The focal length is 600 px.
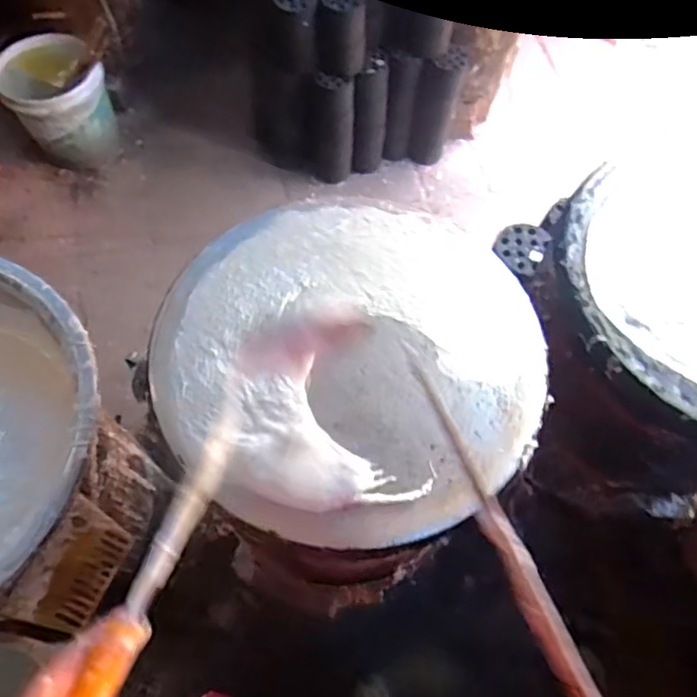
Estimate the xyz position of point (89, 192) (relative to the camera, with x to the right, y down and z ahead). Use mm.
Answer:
(-760, -456, 1752)

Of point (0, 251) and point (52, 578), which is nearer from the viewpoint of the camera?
point (52, 578)

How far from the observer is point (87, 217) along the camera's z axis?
1.738m

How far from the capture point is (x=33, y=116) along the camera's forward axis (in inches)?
62.63

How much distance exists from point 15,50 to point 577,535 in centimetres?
186.5

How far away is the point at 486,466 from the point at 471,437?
0.095 feet

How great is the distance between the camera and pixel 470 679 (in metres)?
1.163

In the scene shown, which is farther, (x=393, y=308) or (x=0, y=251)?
(x=0, y=251)

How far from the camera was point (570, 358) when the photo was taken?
64.8cm

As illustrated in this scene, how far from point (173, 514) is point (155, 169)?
64.12 inches

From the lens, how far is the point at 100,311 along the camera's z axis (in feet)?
5.392

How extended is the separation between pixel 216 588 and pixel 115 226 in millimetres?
1050

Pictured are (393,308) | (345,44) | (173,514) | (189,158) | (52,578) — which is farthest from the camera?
(189,158)

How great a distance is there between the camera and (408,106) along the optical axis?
1.621 metres

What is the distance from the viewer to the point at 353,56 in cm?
139.1

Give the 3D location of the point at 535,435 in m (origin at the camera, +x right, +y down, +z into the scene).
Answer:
(0.172, 0.080, 0.549)

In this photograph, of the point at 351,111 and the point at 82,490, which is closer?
the point at 82,490

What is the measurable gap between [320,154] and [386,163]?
21.9 centimetres

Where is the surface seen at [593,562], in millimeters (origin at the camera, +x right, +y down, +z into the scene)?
(532, 464, 1294)

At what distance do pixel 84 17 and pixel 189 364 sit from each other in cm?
154.7

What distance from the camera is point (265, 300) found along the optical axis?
0.594 metres

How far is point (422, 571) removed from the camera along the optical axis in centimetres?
127.8

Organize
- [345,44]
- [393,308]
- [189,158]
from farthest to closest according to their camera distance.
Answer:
[189,158], [345,44], [393,308]
